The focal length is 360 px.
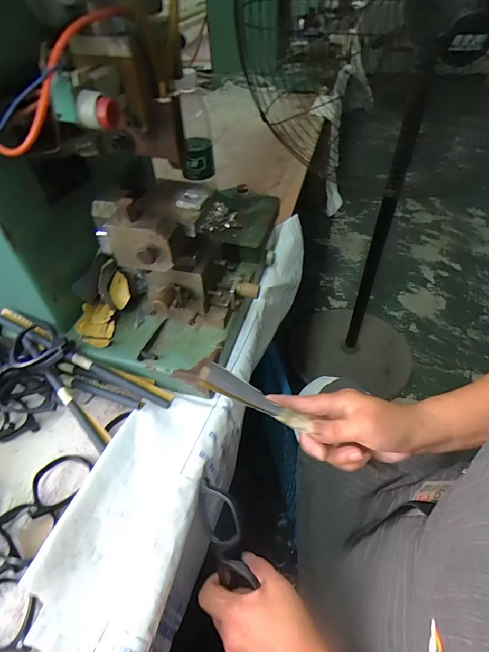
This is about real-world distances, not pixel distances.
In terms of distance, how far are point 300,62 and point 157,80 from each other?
3.922ft

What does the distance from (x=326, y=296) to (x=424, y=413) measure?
53.59 inches

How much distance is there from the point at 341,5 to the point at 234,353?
2.610m

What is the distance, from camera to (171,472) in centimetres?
35.7

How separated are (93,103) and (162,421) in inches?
11.71

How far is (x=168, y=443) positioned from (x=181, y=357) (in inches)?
3.73

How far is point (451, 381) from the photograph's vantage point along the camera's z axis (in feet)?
4.211

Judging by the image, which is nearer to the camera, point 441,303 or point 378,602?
point 378,602

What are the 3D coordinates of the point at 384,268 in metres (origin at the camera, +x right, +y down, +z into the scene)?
(0.681, -0.279, 1.763)

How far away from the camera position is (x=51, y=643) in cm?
26.6

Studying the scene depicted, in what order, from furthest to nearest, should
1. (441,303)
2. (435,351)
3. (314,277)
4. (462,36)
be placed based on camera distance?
(314,277)
(441,303)
(435,351)
(462,36)

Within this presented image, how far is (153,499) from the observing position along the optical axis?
1.126 feet

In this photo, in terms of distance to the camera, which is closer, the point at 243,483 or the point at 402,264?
the point at 243,483

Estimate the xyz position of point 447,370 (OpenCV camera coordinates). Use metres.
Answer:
(0.743, 0.163, 1.323)

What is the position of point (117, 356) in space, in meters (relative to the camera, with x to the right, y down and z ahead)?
(-0.149, 0.036, 0.423)

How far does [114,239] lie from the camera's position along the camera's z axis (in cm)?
34.6

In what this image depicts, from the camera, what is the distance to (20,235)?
356mm

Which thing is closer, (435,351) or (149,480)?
(149,480)

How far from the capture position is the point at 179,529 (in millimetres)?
332

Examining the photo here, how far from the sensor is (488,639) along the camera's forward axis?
162mm

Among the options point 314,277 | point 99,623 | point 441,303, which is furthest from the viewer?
point 314,277

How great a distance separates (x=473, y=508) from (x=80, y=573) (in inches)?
11.87

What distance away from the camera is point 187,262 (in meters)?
0.403
